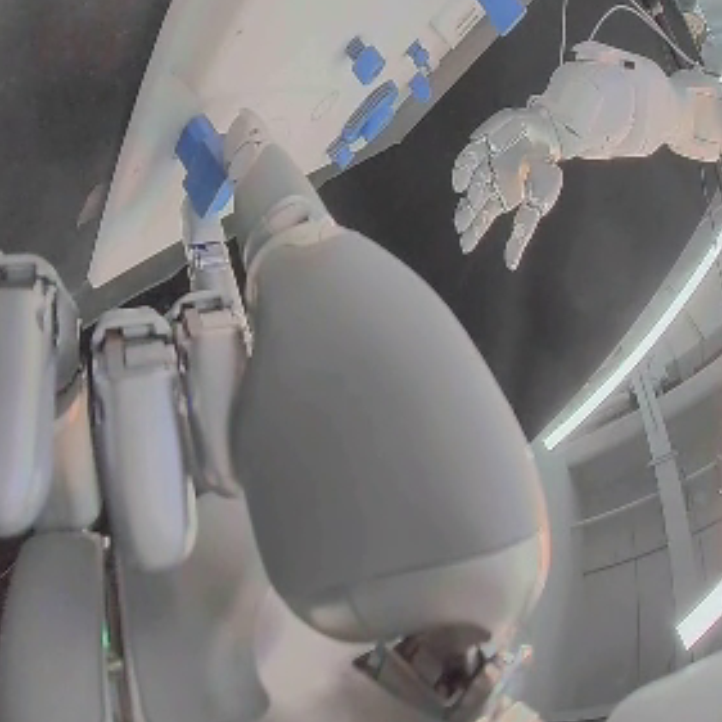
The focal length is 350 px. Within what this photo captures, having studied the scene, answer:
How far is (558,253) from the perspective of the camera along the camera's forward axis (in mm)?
1097

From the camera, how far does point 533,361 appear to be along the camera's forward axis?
1251 millimetres

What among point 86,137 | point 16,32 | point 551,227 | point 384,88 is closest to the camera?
point 16,32

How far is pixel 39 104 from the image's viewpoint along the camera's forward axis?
0.159 feet

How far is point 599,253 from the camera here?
1082 mm

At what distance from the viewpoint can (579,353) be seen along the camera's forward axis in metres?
1.226

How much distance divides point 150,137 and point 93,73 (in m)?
0.035

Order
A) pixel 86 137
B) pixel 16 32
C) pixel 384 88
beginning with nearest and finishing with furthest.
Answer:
pixel 16 32
pixel 86 137
pixel 384 88

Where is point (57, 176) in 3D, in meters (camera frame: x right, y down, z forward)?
(-0.094, -0.043, 0.073)

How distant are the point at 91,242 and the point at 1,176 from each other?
0.073m

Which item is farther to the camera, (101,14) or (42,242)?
(42,242)

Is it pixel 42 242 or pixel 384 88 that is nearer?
pixel 42 242

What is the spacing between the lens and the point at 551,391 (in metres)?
1.294

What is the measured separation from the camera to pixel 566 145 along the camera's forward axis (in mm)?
313

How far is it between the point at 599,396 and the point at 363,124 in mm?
2442

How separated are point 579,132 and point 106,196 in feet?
1.340

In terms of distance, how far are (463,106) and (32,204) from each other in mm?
858

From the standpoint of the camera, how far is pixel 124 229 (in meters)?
0.132

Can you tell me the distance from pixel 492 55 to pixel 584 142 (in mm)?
518

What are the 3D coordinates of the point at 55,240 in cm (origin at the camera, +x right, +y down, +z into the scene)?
(-11.7, -3.3, 9.5)

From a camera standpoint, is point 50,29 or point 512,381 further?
point 512,381

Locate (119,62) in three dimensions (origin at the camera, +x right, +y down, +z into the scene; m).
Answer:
(-0.063, -0.062, 0.061)

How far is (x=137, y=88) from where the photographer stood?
74 mm
